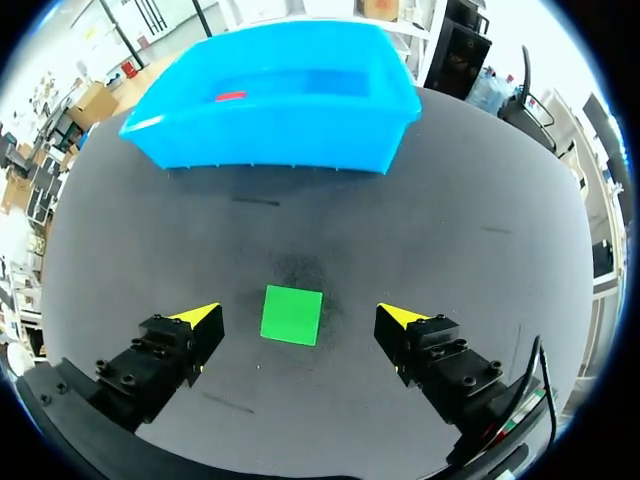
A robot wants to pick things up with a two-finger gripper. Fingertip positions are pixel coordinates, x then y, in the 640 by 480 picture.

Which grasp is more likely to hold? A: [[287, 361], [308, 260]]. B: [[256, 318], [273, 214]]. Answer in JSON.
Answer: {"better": "A", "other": "finger_hits_object"}

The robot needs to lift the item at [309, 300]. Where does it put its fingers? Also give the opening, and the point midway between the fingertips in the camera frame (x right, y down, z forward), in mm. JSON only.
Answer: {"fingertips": [[255, 305], [338, 318]], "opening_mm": 51, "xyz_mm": [-7, 47, 120]}

